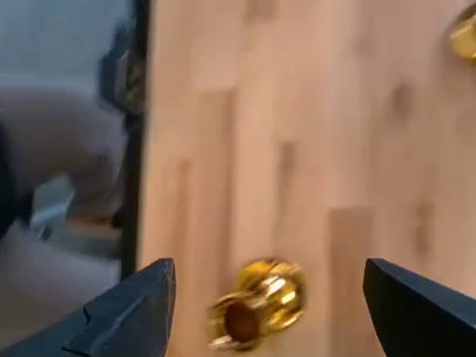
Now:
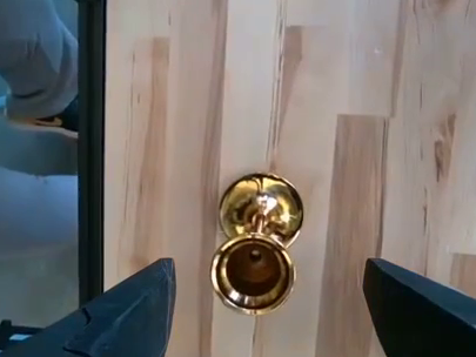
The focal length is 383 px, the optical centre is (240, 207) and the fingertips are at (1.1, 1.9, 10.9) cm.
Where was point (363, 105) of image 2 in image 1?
[349, 199]
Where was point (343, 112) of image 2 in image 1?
[333, 206]
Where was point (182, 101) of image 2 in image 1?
[202, 205]
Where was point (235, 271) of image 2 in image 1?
[230, 323]
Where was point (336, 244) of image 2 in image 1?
[336, 321]
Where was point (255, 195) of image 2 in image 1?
[261, 279]
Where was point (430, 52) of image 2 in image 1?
[401, 154]
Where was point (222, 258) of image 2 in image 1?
[220, 311]
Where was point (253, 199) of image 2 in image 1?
[258, 282]
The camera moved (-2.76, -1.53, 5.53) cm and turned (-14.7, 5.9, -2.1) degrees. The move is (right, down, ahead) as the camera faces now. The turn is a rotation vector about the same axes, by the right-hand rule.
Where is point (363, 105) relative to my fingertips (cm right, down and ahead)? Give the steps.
In image 1: (349, 199)
Lens distortion: small
Corrected for the turn = (349, 199) rotated by (14.7, -5.9, 2.1) degrees = (313, 103)
Parallax in x = 313 - 363 = -50 px
Pixels from centre = 313 - 240 = 73 px
Depth = (focal length * move right - pixels from centre * move ahead) / parallax = (383 * (-2.76) - 73 * 5.53) / (-50) = (-1057.08 - 403.69) / (-50) = -1460.77 / (-50) = 29.2 cm
Right of the camera = (x - centre x) * depth / focal length = (363 - 240) * 29.2 / 383 = 9.4 cm
Down from the camera = (y - centre y) * depth / focal length = (105 - 207) * 29.2 / 383 = -7.8 cm
From the fingertips = (right, down, depth) - fingertips = (9.4, -7.8, 29.2) - (1.1, 1.9, 10.9) = (8.3, -9.7, 18.3) cm
Between the fingers? no
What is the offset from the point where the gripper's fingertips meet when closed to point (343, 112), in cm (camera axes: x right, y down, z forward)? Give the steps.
In image 1: (333, 206)
Lens distortion: small
Corrected for the turn = (333, 206) rotated by (14.7, -5.9, 2.1) degrees = (296, 109)
Parallax in x = 296 - 343 = -47 px
Pixels from centre = 296 - 240 = 56 px
Depth = (focal length * move right - pixels from centre * move ahead) / parallax = (383 * (-2.76) - 56 * 5.53) / (-47) = (-1057.08 - 309.68) / (-47) = -1366.76 / (-47) = 29.1 cm
Right of the camera = (x - centre x) * depth / focal length = (343 - 240) * 29.1 / 383 = 7.8 cm
Down from the camera = (y - centre y) * depth / focal length = (112 - 207) * 29.1 / 383 = -7.2 cm
From the fingertips = (right, down, depth) - fingertips = (7.8, -7.2, 29.1) - (1.1, 1.9, 10.9) = (6.7, -9.1, 18.2) cm
Between the fingers? no
